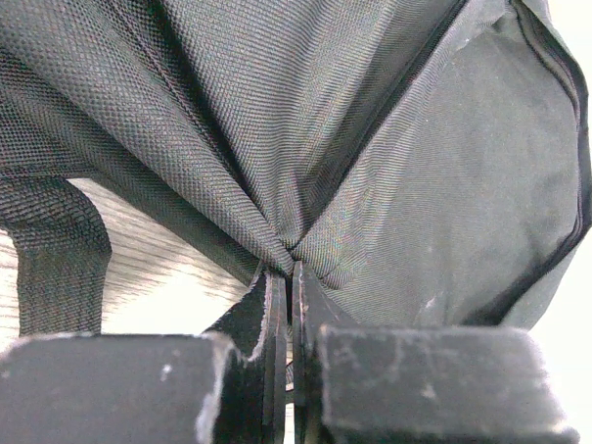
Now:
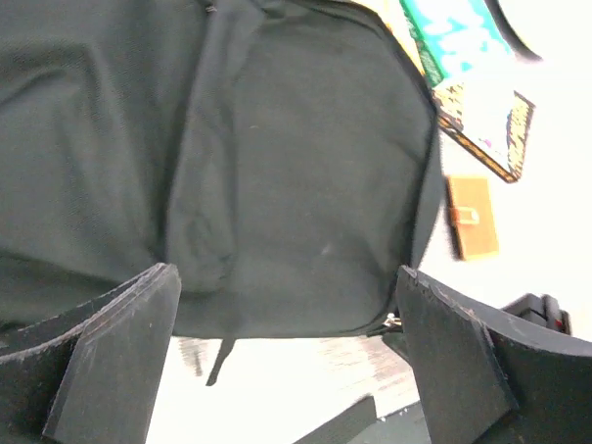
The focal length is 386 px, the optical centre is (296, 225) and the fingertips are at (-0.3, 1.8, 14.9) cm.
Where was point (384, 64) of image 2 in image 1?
[563, 141]
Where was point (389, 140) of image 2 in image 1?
[522, 221]
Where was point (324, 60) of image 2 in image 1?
[513, 101]
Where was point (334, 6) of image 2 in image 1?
[552, 53]
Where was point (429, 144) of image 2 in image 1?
[559, 251]
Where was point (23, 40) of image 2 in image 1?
out of view
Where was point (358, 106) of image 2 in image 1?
[515, 169]
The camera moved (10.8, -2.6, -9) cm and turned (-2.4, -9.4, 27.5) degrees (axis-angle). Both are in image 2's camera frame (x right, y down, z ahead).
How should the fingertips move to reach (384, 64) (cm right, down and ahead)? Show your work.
Same point in image 1: (563, 141)
Lens distortion: small
Corrected for the turn = (563, 141) rotated by (2.4, 9.4, -27.5) degrees = (585, -35)
Shift in x = 585 − 384 = 201 px
Pixels from centre = 585 − 296 = 289 px
Depth = (focal length × move right − pixels from centre × move ahead) ÷ shift = (386 × 10.8 − 289 × (-9)) ÷ 201 = (4168.8 − (-2601)) ÷ 201 = 6769.8 ÷ 201 = 33.7 cm
Right of the camera = (x − centre x) × depth ÷ focal length = (384 − 296) × 33.7 ÷ 386 = 7.7 cm
Down from the camera = (y − centre y) × depth ÷ focal length = (64 − 225) × 33.7 ÷ 386 = -14.1 cm
Offset = (right, down, depth) − fingertips = (7.7, -14.1, 33.7) − (-0.3, 1.8, 14.9) = (8.0, -15.9, 18.8) cm
Between the fingers? no
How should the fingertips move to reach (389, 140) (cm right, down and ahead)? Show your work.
Same point in image 1: (522, 221)
Lens distortion: small
Corrected for the turn = (522, 221) rotated by (2.4, 9.4, -27.5) degrees = (580, 71)
Shift in x = 580 − 389 = 191 px
Pixels from centre = 580 − 296 = 284 px
Depth = (focal length × move right − pixels from centre × move ahead) ÷ shift = (386 × 10.8 − 284 × (-9)) ÷ 191 = (4168.8 − (-2556)) ÷ 191 = 6724.8 ÷ 191 = 35.2 cm
Right of the camera = (x − centre x) × depth ÷ focal length = (389 − 296) × 35.2 ÷ 386 = 8.5 cm
Down from the camera = (y − centre y) × depth ÷ focal length = (140 − 225) × 35.2 ÷ 386 = -7.8 cm
Offset = (right, down, depth) − fingertips = (8.5, -7.8, 35.2) − (-0.3, 1.8, 14.9) = (8.8, -9.6, 20.3) cm
Between the fingers? no
